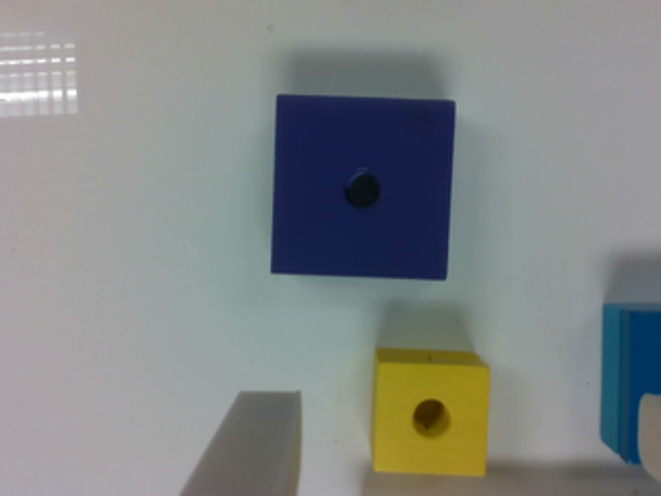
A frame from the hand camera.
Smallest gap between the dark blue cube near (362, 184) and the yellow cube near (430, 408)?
Around 3.7 cm.

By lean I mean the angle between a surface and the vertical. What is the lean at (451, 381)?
Around 89°.

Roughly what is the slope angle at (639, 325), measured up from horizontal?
Around 7°.

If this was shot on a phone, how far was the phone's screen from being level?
Around 3°.

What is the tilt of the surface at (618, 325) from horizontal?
Around 88°.

